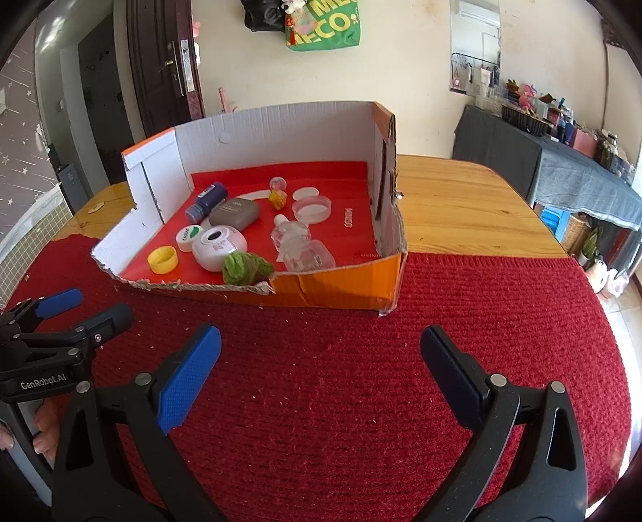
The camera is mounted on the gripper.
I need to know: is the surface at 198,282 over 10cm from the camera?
Yes.
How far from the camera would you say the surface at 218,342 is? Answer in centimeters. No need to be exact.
10cm.
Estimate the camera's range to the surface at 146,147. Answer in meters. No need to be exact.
0.23m.
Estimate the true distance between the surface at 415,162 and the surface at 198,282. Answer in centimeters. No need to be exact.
38cm.
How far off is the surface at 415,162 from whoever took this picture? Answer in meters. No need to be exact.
0.39m.
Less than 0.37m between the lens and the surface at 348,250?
Yes.
